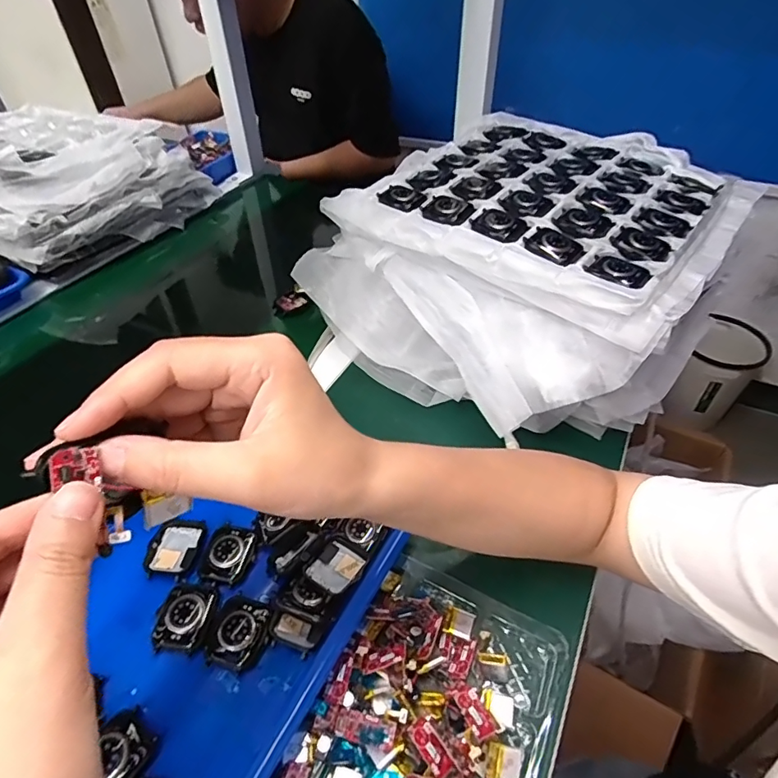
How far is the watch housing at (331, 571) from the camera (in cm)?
34.5
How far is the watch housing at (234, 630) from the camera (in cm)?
32.3
